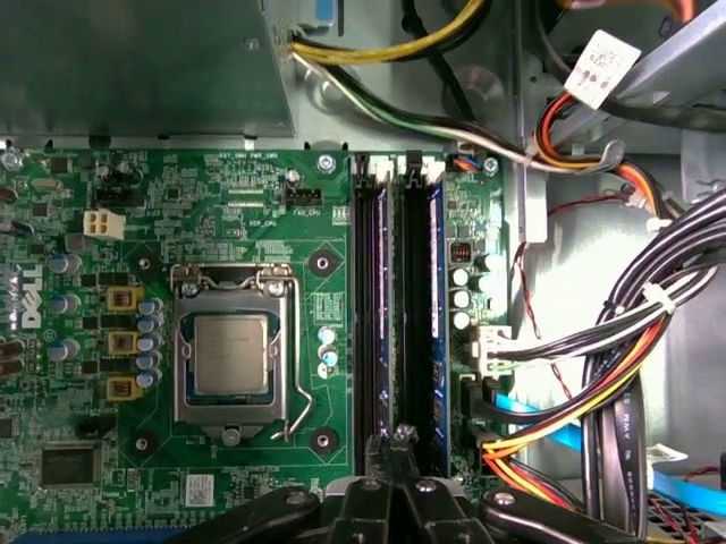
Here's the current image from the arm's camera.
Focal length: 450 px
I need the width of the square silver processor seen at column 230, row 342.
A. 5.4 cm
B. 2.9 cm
B. 2.9 cm
